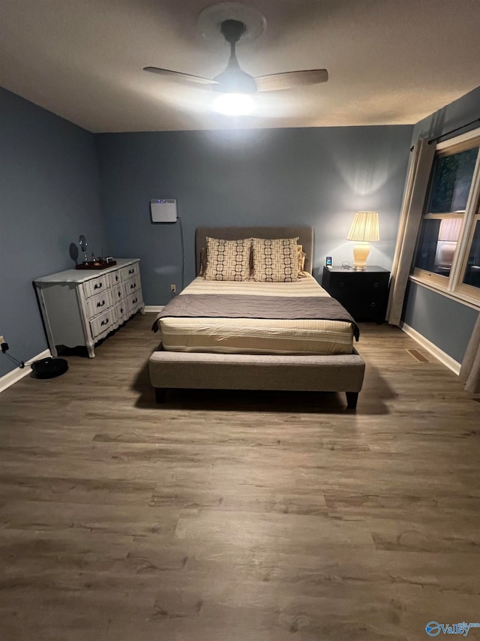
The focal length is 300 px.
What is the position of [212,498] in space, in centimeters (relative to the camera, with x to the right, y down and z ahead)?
(-14, 91, 155)

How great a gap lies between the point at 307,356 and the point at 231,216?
2575 millimetres

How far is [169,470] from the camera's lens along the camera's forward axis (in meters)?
1.72

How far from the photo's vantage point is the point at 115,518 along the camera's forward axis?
4.77 ft

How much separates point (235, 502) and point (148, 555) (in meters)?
0.44

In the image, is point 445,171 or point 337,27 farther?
point 445,171

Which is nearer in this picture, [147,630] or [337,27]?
[147,630]

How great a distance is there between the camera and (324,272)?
4.03 meters

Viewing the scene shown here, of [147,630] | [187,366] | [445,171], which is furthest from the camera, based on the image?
[445,171]

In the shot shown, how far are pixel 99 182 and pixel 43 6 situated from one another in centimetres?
270

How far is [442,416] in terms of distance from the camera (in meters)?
2.16

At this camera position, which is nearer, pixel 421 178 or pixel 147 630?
pixel 147 630

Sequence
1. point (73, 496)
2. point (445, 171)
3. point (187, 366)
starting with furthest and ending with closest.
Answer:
point (445, 171) > point (187, 366) > point (73, 496)

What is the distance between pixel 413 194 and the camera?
10.9 ft

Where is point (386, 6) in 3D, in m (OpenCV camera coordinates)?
(0.73, -1.56, 1.50)

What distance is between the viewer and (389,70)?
218 cm

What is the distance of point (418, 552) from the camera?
130 cm

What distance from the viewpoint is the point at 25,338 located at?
275 cm

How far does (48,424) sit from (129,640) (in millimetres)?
1470

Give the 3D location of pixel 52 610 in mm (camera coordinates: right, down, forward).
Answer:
(-697, 1080, 1125)

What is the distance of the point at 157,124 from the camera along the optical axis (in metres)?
3.49

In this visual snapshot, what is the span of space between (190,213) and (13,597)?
12.7 feet

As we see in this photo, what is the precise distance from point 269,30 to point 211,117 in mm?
1688
